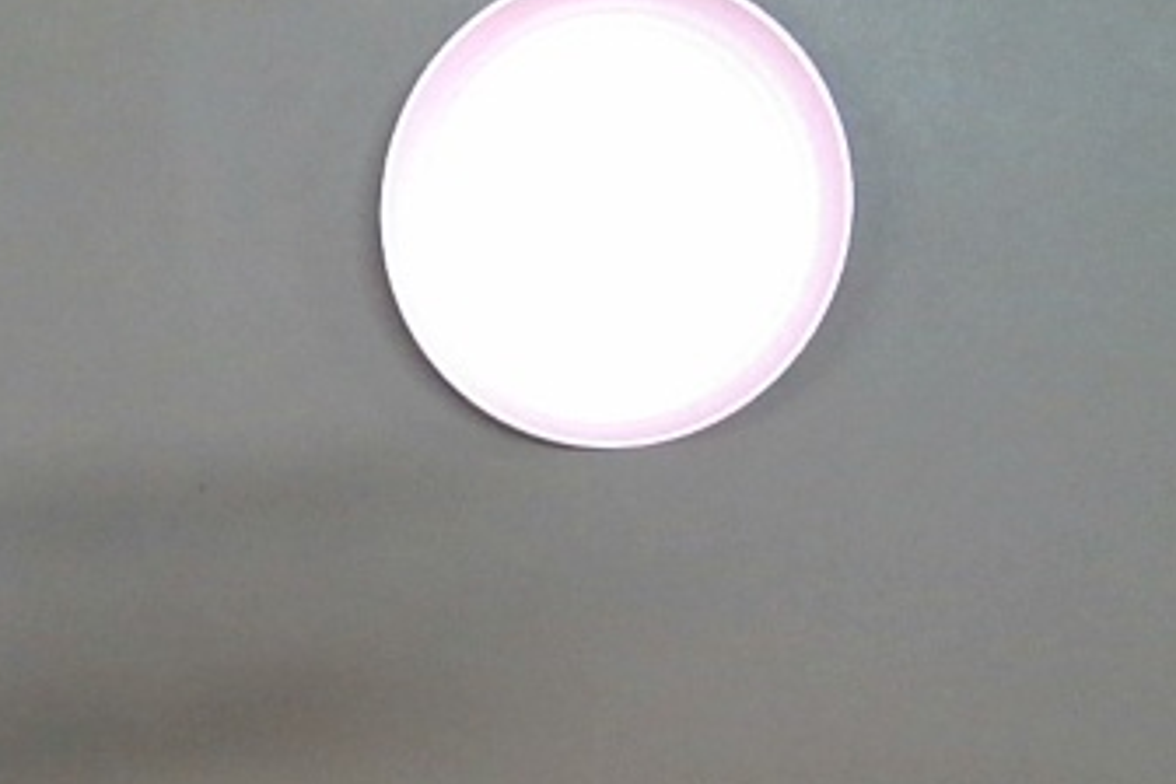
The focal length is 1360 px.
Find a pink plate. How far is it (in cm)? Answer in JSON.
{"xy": [617, 194], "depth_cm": 57.7}
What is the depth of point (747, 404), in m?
0.603
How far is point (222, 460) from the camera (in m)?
0.621
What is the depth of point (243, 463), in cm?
62.1
